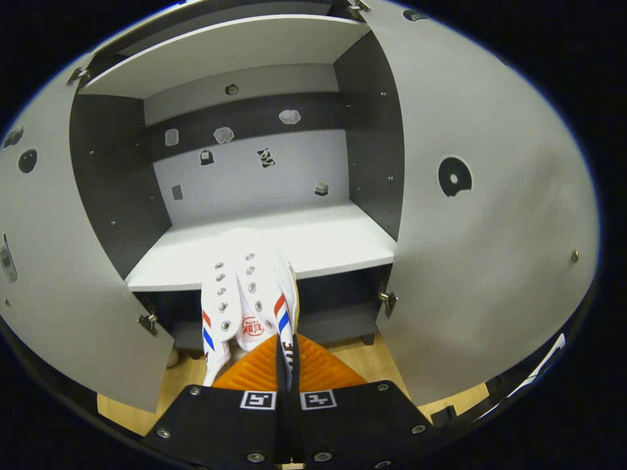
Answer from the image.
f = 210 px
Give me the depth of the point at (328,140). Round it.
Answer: That's 48cm.
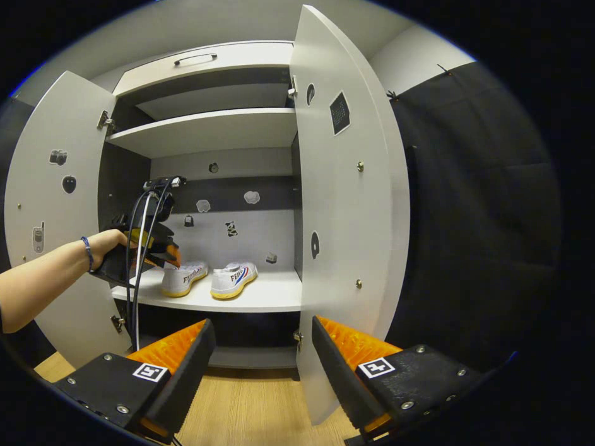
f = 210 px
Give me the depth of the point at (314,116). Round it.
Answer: That's 24cm.
